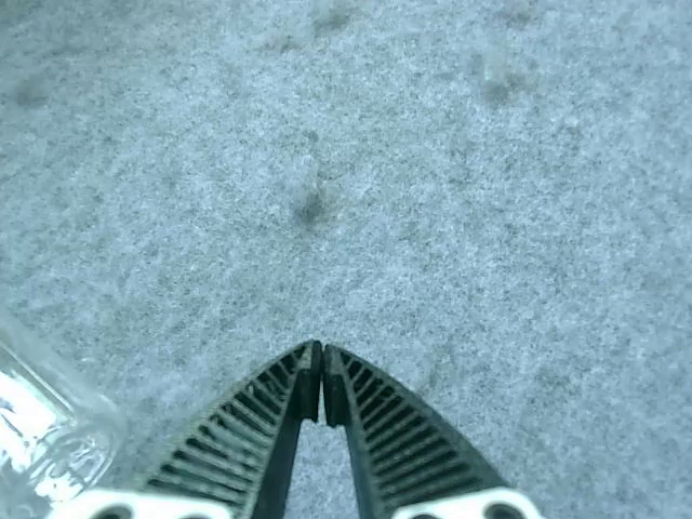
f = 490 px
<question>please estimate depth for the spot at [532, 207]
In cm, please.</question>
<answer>About 18.4 centimeters.</answer>
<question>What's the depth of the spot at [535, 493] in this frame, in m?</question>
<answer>Its depth is about 0.142 meters.</answer>
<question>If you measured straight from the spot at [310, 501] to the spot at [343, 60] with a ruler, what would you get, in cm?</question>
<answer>About 18.4 centimeters.</answer>
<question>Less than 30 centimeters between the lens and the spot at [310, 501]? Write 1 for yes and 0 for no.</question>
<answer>1</answer>
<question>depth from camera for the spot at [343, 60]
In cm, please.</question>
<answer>About 22.7 centimeters from the camera.</answer>
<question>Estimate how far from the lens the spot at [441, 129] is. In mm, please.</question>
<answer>About 204 millimeters from the camera.</answer>
